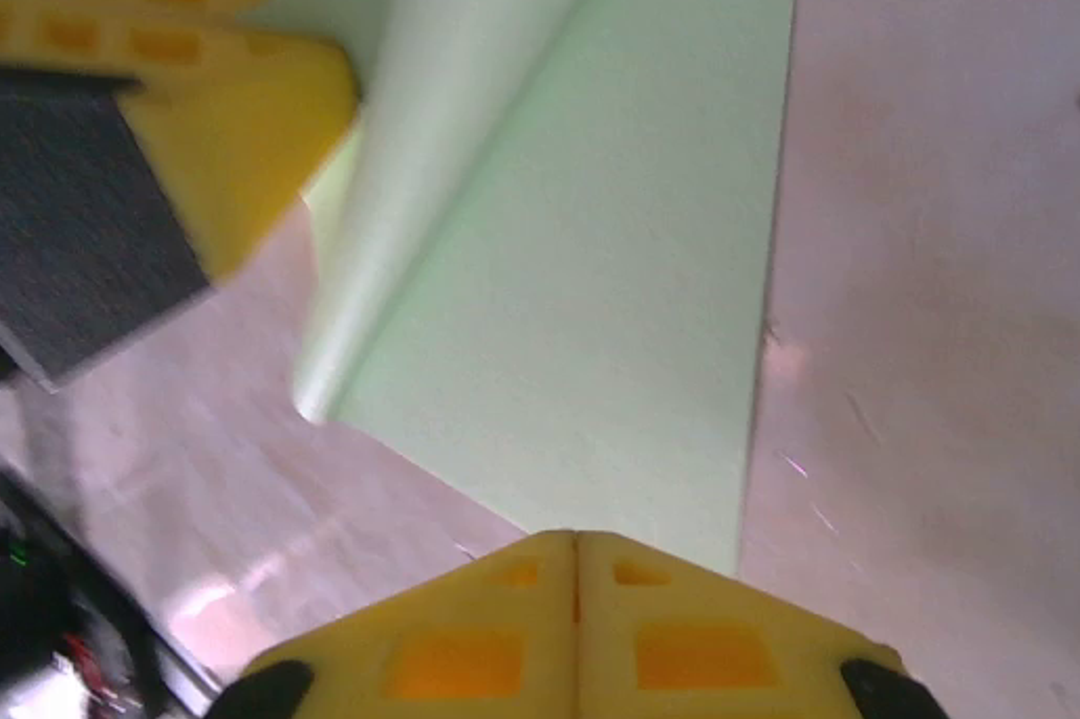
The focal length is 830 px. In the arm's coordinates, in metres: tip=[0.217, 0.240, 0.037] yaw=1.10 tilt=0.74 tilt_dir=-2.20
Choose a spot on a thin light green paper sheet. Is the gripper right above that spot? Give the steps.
Thin light green paper sheet: at (558, 353)
Where the gripper would land: (714, 467)
Offset right in the image: about -0.029 m
Offset up in the image: about 0.009 m
Image right, in the arm's axes = (cos(yaw), sin(yaw)) = (cos(1.10), sin(1.10)) = (0.454, 0.891)
Image up, in the arm's axes = (-sin(yaw), cos(yaw)) = (-0.891, 0.454)
Move = offset right * image right + offset up * image up = -0.029 * (0.454, 0.891) + 0.009 * (-0.891, 0.454) = (-0.021, -0.022) m
Goal = tip + move = (0.217, 0.240) + (-0.021, -0.022) = (0.196, 0.218) m
Length of the move = sqrt((-0.021)^2 + (-0.022)^2) = 0.030 m
Lined up (within 0.02 m)? 0.030 >= 0.02, so no
